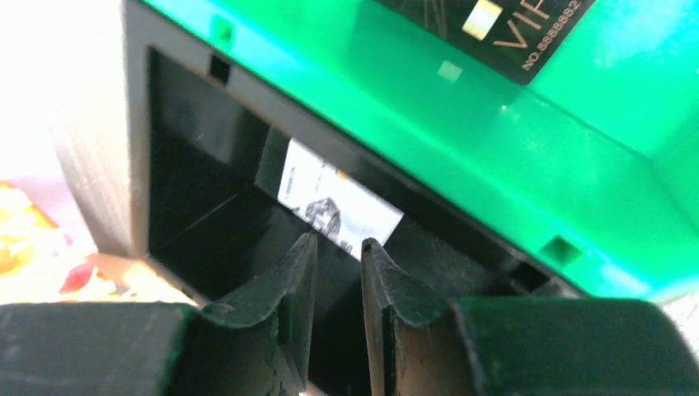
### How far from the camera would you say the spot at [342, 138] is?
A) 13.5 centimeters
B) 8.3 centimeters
B)

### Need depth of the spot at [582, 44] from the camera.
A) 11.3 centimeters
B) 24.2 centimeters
A)

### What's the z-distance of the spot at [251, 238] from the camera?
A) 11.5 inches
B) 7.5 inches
B)

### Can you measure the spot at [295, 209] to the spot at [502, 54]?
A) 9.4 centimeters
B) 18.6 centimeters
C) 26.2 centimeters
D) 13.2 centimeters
D)

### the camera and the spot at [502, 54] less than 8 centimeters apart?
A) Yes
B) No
B)

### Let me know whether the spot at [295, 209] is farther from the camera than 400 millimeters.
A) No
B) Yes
A)

